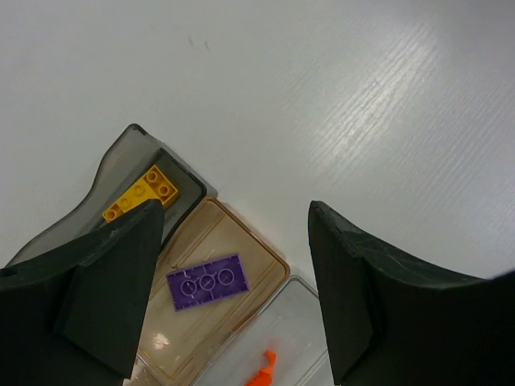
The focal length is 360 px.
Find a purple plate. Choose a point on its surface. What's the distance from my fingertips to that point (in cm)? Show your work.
Where the fingertips would meet: pixel (233, 208), depth ≈ 14.9 cm
Purple plate: pixel (214, 280), depth ≈ 28.9 cm
Forward = object depth − fingertip depth = 28.9 − 14.9 = 14.0 cm
Right of the fingertips ≈ -2.0 cm
Down from the fingertips ≈ 7.3 cm
Total distance = √(forward² + right² + down²) = √(14.0² + (-2.0)² + 7.3²) = 15.9 cm
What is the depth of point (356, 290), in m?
0.084
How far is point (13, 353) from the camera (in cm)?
6.1
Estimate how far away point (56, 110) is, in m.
0.352
